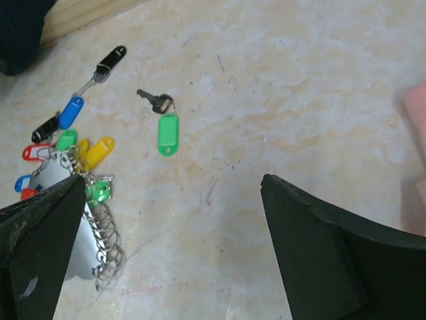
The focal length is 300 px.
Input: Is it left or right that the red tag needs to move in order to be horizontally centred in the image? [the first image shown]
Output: right
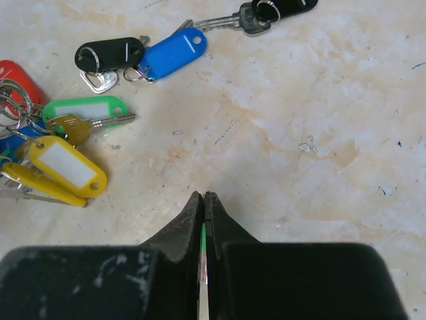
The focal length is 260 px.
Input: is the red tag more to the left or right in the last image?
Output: left
